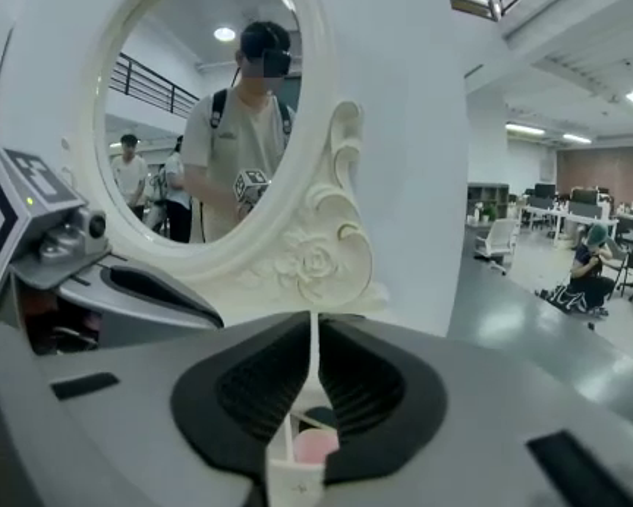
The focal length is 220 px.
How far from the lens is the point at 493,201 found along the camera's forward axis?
9.401 ft

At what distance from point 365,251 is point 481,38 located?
3.012m

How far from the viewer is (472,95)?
8.216 feet

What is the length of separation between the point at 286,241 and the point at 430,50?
41.0 cm

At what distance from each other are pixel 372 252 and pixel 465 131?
0.279 m

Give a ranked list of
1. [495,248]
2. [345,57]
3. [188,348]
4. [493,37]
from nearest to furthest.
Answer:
1. [188,348]
2. [345,57]
3. [493,37]
4. [495,248]

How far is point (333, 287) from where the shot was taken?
35.4 cm

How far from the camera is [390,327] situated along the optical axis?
0.320ft

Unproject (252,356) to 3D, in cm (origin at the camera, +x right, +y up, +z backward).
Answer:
(-2.1, -3.5, -7.2)

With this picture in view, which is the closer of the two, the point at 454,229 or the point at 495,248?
the point at 454,229

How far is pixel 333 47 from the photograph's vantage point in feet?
0.752

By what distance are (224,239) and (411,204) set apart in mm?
302

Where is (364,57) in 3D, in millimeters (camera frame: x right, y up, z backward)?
(75, 289, -245)

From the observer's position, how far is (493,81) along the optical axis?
177.3 centimetres

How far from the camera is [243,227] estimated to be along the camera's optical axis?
0.320m

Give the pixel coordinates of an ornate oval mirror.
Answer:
(213, 84)

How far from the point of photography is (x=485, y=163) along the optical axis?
2.897 metres

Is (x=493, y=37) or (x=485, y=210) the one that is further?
(x=485, y=210)
